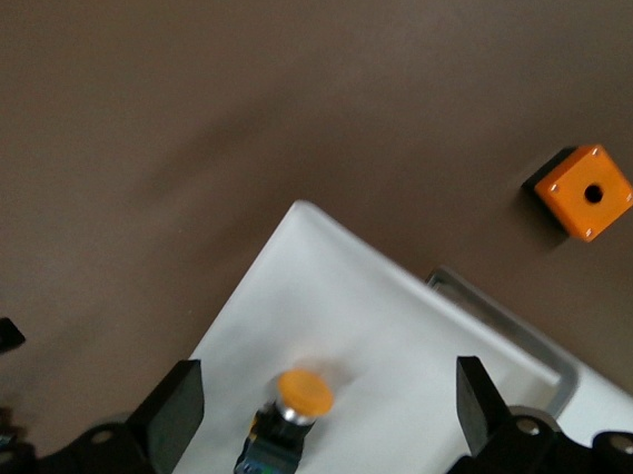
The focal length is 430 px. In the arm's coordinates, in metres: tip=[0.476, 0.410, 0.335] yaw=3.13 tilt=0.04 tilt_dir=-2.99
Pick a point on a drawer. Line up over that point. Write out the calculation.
Drawer: at (334, 296)
Spot straight below the gripper: (333, 280)
Error right in the picture ≈ 0.000 m
Error up in the picture ≈ -0.012 m
Picture right, in the arm's axes = (cos(yaw), sin(yaw)) = (cos(3.13), sin(3.13)) = (-1.000, 0.012)
Picture up, in the arm's axes = (-sin(yaw), cos(yaw)) = (-0.012, -1.000)
Move = error right · picture right + error up · picture up = 0.000 · (-1.000, 0.012) + (-0.012) · (-0.012, -1.000) = (0.000, 0.012) m
Goal = tip + move = (0.476, 0.410) + (0.000, 0.012) = (0.476, 0.422) m
Length of the move = √(0.000² + 0.012²) = 0.012 m
Lined up to begin with (within 0.02 m)? 0.012 < 0.02, so yes
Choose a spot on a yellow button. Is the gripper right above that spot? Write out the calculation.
Yellow button: at (298, 406)
Spot straight below the gripper: (333, 280)
Error right in the picture ≈ -0.025 m
Error up in the picture ≈ -0.087 m
Picture right, in the arm's axes = (cos(yaw), sin(yaw)) = (cos(3.13), sin(3.13)) = (-1.000, 0.012)
Picture up, in the arm's axes = (-sin(yaw), cos(yaw)) = (-0.012, -1.000)
Move = error right · picture right + error up · picture up = -0.025 · (-1.000, 0.012) + (-0.087) · (-0.012, -1.000) = (0.026, 0.087) m
Goal = tip + move = (0.476, 0.410) + (0.026, 0.087) = (0.502, 0.497) m
Length of the move = √(0.026² + 0.087²) = 0.091 m
Lined up (within 0.02 m)? 0.091 ≥ 0.02, so no
